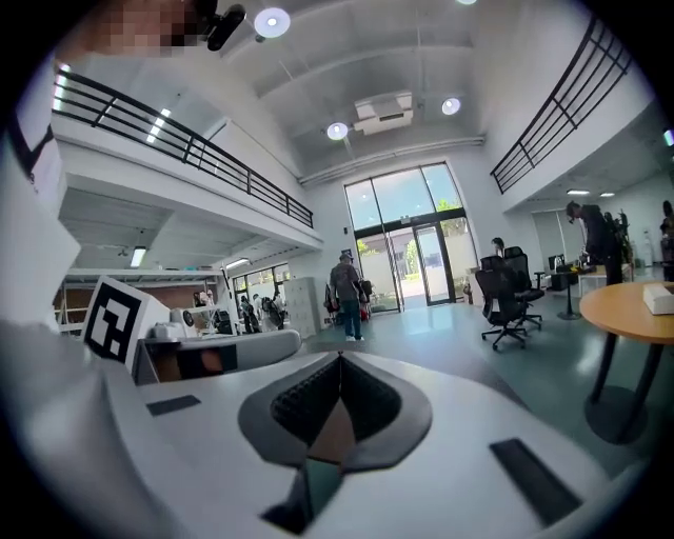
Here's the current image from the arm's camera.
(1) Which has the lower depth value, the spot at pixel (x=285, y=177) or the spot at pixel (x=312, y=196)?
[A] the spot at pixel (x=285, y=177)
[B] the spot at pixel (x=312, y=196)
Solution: [A]
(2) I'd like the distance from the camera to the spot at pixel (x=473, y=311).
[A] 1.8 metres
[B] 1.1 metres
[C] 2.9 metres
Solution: [C]
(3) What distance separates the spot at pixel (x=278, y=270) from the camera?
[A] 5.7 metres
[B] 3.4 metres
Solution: [A]
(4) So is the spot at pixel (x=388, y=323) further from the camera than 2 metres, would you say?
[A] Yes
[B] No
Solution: [A]
